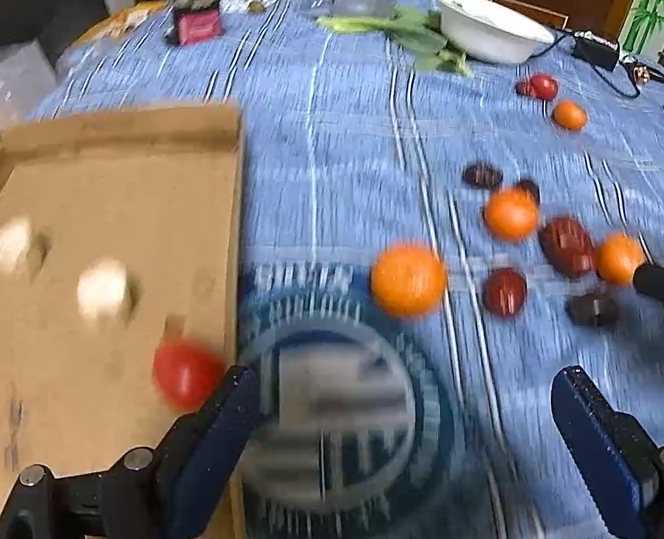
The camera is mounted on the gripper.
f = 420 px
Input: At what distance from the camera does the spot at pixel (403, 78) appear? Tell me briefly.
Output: The depth is 360 millimeters.
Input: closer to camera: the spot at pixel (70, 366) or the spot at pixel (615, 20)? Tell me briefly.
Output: It looks like the spot at pixel (70, 366) is nearer.
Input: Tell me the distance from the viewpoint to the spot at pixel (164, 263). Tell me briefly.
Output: Depth: 214 millimeters.
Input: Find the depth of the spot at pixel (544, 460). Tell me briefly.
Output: Depth: 153 millimeters.
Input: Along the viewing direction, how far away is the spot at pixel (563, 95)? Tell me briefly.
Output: It's 387 millimeters away.
